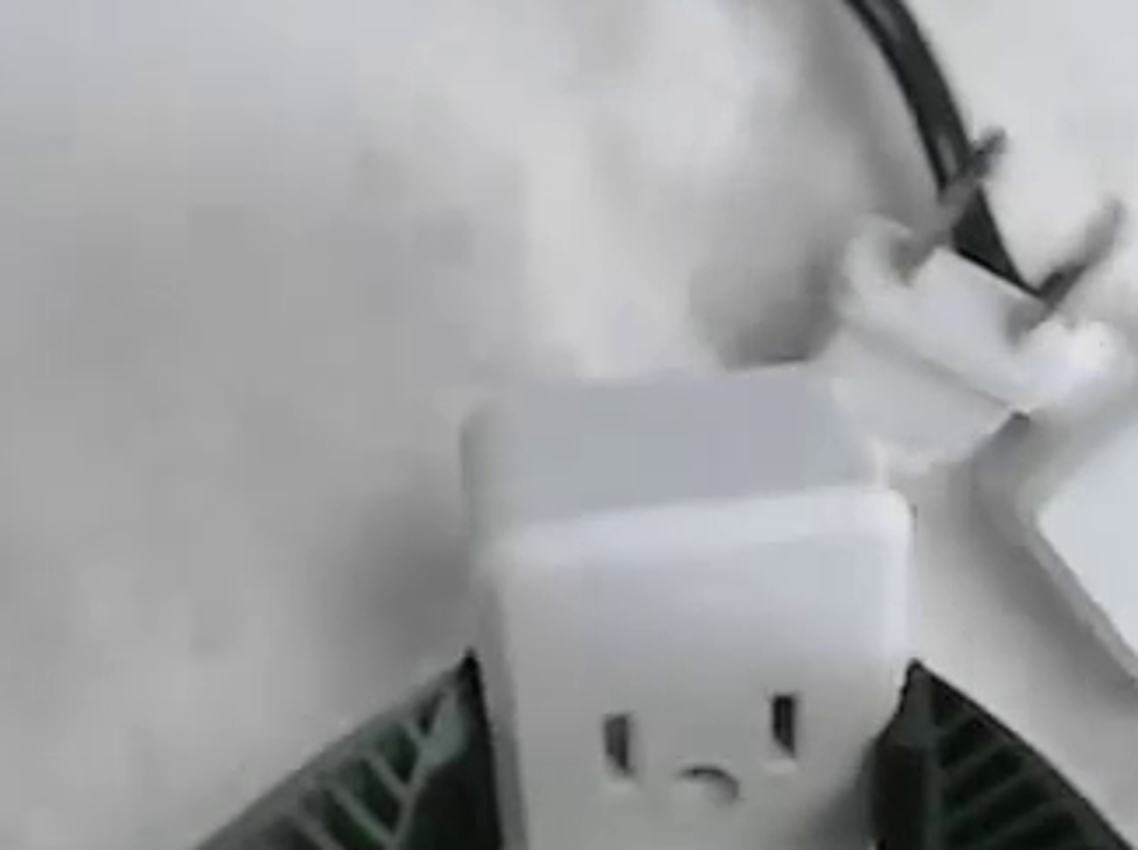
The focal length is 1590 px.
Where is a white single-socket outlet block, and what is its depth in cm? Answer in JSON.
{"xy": [695, 536], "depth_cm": 10.9}
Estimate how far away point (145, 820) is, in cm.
17.4
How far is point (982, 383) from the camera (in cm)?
13.3
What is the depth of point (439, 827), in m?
0.111
